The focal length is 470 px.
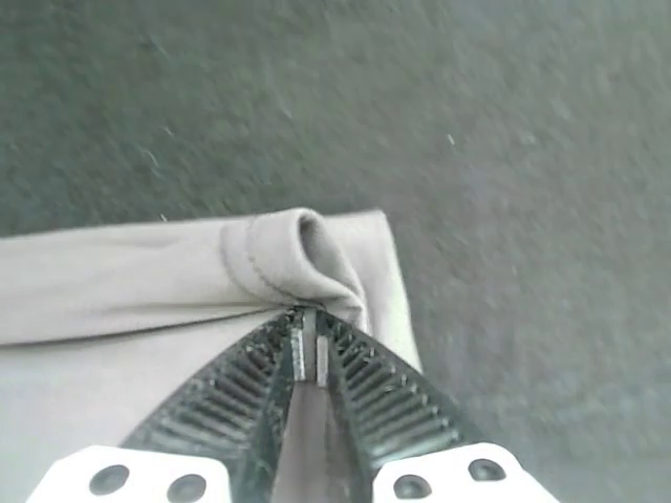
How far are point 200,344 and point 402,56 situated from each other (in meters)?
0.097

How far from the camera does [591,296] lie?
0.135m

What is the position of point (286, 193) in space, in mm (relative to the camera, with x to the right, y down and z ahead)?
(-12, -15, 135)

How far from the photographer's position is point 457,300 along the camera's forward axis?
0.449 ft

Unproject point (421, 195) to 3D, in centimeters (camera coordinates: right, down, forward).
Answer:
(2.6, -1.4, 13.4)

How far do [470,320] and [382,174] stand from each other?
0.161ft

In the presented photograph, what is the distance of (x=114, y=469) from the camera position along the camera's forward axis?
0.074 m

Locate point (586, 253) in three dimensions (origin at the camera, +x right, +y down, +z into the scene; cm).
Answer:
(7.2, 0.2, 13.3)

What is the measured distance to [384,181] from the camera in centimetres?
13.4

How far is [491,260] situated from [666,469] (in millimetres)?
83

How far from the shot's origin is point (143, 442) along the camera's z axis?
8.2cm

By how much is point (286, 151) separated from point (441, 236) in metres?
0.050

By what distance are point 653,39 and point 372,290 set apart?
100 millimetres

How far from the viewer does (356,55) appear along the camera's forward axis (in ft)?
0.423

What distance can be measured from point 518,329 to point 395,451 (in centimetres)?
7.1

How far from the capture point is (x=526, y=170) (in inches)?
5.16

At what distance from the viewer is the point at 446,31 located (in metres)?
0.127

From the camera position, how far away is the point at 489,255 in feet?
0.442
